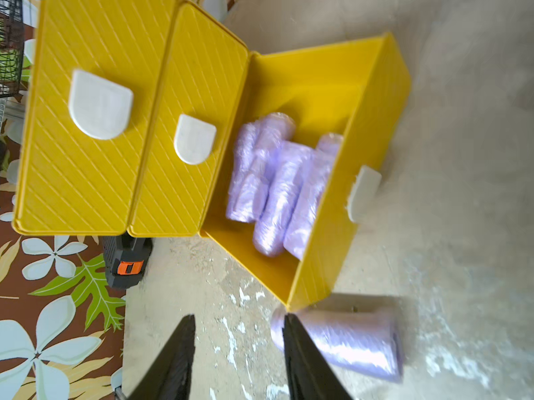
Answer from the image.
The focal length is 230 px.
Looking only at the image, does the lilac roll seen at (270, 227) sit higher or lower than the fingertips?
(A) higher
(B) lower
(A)
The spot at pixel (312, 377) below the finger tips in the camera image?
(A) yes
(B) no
(A)
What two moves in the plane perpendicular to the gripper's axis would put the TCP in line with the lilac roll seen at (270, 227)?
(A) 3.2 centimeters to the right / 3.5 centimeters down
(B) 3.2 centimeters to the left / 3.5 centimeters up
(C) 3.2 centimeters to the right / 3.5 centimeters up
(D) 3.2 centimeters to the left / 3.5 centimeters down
(A)
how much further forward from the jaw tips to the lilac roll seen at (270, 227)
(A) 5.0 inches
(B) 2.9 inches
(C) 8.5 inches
(A)
